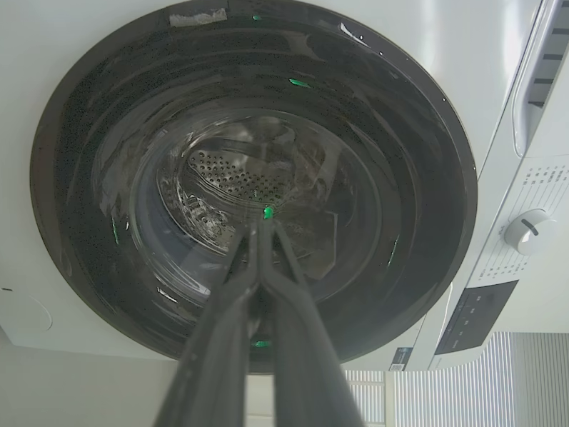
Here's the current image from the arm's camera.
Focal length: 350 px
Give the depth of the knob located at (527, 231) relative to the camera. Answer in metres. Just the number. 0.459
Give the depth of the surface at (172, 56) relative to the camera. Answer in metres. Just the number. 0.303
Pick the farther one: the surface at (532, 134) or the surface at (409, 11). surface at (532, 134)
whether the surface at (332, 194) is farther from the viewer than the surface at (280, 44) Yes.
distance the knob located at (527, 231) and the surface at (332, 194)
Answer in metres. Just the number. 0.259
How far does the camera sit from the surface at (183, 175) (metres)? Just the number. 0.433
Not the pixel distance, the real one: how far is the surface at (409, 233) from the surface at (280, 44) (metres)? Just the number. 0.248
